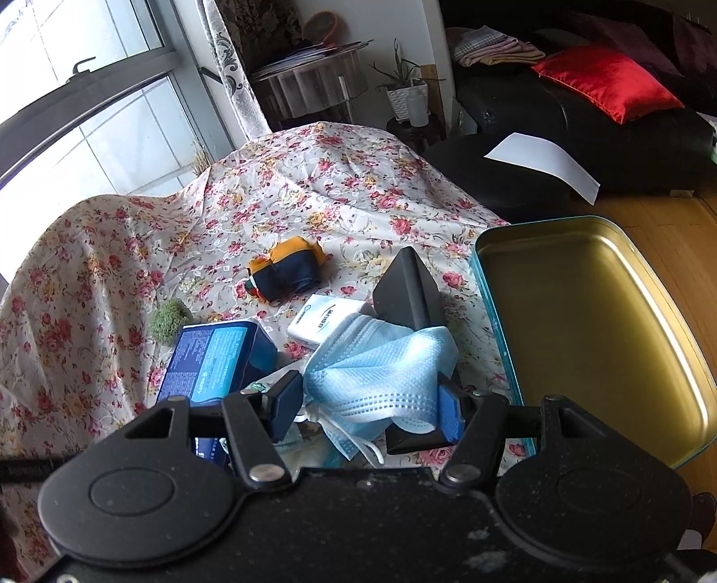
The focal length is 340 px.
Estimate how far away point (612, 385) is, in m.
0.23
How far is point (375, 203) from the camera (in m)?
0.44
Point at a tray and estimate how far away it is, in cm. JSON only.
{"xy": [586, 324], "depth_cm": 27.1}
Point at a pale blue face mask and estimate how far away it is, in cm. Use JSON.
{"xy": [372, 375], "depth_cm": 13.6}
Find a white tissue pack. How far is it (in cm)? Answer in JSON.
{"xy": [319, 316], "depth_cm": 28.8}
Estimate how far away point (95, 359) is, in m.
0.32
